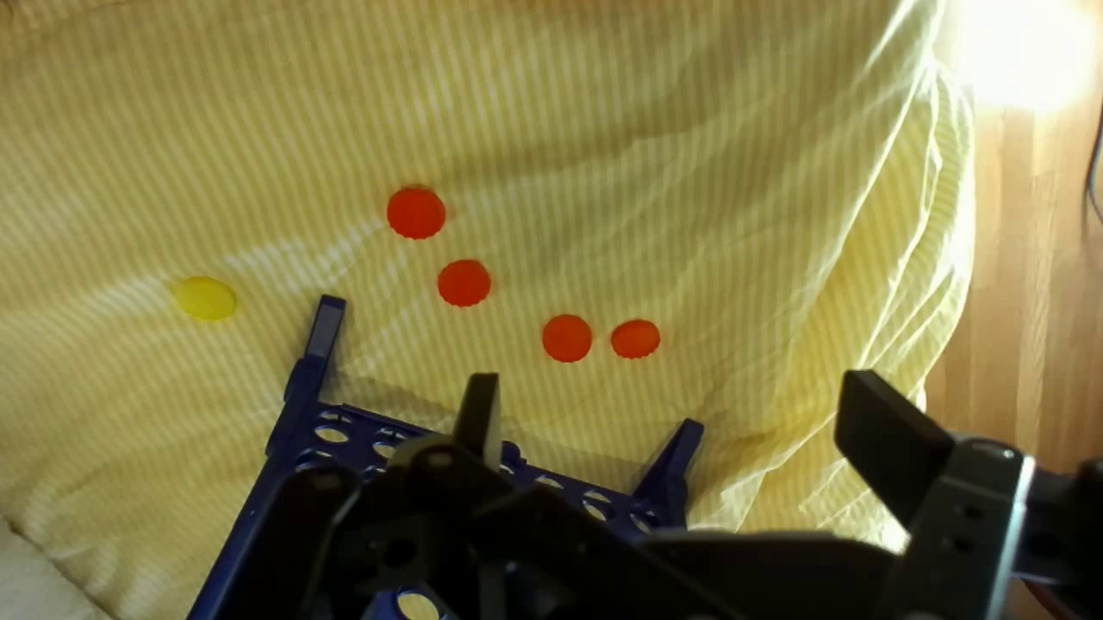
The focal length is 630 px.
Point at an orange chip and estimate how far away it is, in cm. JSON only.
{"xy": [633, 337], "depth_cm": 41.4}
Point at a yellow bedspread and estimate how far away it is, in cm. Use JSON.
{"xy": [687, 156], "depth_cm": 35.0}
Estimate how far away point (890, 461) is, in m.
0.136
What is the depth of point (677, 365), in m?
0.425
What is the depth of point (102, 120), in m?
0.325
